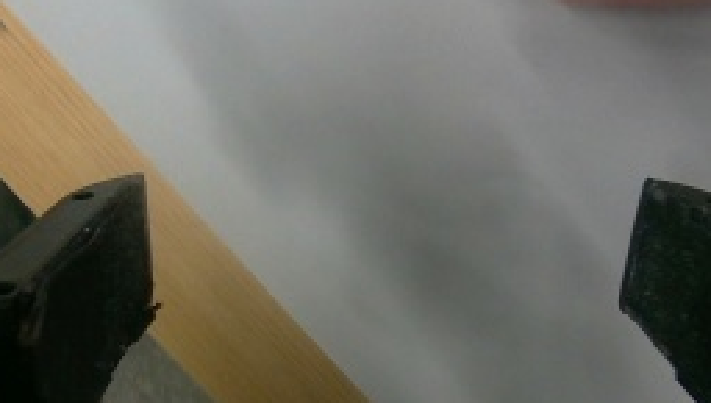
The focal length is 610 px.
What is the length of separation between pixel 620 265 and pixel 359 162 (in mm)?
64

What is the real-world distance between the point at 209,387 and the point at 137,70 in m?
0.092

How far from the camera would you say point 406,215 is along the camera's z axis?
14.2 cm

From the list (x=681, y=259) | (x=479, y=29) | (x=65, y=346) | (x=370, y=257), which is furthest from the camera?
(x=370, y=257)

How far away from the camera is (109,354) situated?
0.076 meters

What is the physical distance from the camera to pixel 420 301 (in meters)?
0.149

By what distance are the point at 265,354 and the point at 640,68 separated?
0.382 ft

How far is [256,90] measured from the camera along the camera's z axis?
0.134 metres

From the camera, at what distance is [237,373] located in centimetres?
17.1

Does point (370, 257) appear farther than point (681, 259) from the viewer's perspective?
Yes

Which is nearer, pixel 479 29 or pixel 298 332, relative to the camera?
pixel 479 29

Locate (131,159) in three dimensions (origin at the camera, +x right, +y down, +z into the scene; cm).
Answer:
(-5.7, -1.1, 15.2)

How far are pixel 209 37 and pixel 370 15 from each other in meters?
0.036

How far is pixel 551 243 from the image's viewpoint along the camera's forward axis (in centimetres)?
14.1

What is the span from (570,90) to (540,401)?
0.258 feet

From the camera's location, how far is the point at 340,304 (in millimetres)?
152

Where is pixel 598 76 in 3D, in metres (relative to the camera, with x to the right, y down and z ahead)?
(0.051, -0.026, 0.127)

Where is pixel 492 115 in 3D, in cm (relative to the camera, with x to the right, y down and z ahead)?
(3.0, -1.9, 13.2)

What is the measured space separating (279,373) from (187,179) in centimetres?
6.2

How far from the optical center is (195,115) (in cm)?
13.7

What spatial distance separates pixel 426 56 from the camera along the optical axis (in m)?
0.129

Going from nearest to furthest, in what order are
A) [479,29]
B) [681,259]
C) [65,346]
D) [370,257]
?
[65,346] < [681,259] < [479,29] < [370,257]

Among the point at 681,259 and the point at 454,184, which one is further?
the point at 454,184
